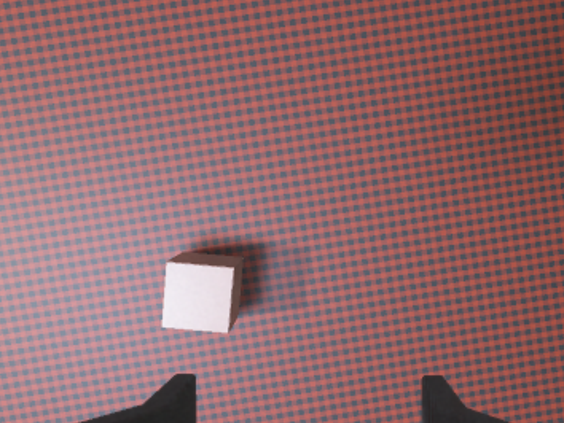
- How far away does the cube at x=201, y=291 sit from the point where this was shot (m)? Tell me briefly.
- 0.381 metres.
- Judging from the image, how far is the cube at x=201, y=291 from the point at x=512, y=118 (m)? Answer in a sentence.
- It comes to 0.274 metres.
- dist the point at x=403, y=124 to the point at x=430, y=178 (m)? Tell me briefly.
- Roughly 0.048 metres.
- Give me the depth of the point at x=512, y=118. I need it in m. Tell me briefly.
- 0.404 metres or so.
- Depth of the point at x=403, y=124 from the viewer (m)? Tell me briefly.
- Roughly 0.410 metres from the viewpoint.
- Depth estimate for the point at x=346, y=220, please. I need it in m. Answer in a sentence.
- I'd say 0.418 metres.
